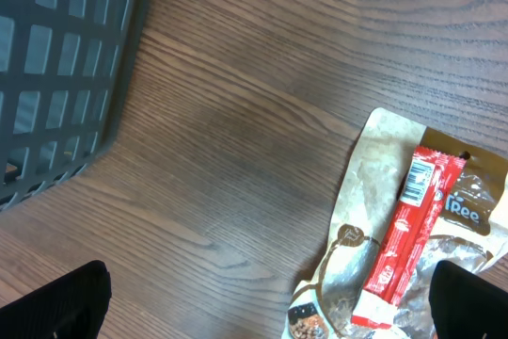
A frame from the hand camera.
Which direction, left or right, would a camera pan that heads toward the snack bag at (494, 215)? right
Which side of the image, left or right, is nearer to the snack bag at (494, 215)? right
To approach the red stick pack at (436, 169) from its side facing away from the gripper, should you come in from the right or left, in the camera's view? right
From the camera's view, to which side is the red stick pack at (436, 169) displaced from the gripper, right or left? right
